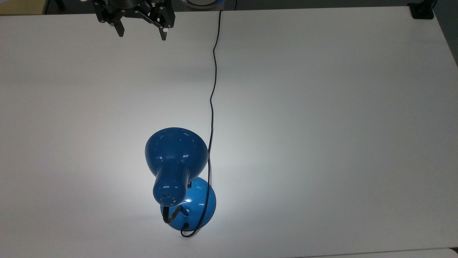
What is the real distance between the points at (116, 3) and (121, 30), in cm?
12.5
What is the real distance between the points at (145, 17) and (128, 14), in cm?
3.7
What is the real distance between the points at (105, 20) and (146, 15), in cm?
9.6
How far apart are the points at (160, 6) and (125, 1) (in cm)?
6.5
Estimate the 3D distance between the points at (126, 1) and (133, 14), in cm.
6.3
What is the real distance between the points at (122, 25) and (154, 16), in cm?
9.8
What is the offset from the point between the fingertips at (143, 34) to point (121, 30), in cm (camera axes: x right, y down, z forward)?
-4.3, -0.6, -1.2
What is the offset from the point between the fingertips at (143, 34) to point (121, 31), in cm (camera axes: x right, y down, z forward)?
-4.4, -0.3, -1.1
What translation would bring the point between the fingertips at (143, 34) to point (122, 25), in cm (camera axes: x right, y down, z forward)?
-4.3, -1.7, -0.9
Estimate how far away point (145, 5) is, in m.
0.594
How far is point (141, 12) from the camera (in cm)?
60.4
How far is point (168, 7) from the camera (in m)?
0.614
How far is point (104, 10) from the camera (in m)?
0.646
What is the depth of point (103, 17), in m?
0.635
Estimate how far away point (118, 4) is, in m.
0.563
